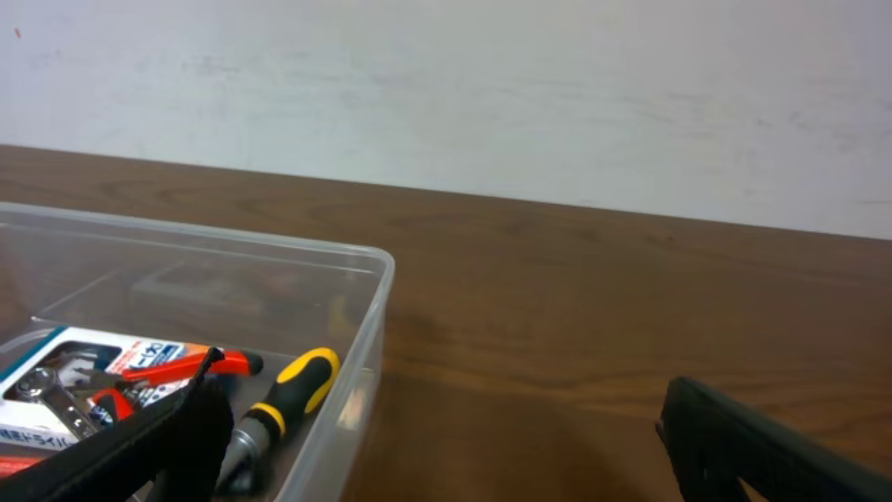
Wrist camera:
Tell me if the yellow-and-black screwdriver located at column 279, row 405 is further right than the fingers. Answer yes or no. No
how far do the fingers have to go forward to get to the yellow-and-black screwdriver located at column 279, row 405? Approx. 0.131 m
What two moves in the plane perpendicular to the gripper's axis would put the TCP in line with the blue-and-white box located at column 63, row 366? Left: 0.249 m, down: 0.120 m
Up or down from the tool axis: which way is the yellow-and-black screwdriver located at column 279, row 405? Down
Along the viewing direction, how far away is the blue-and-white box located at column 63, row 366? Approx. 0.293 m
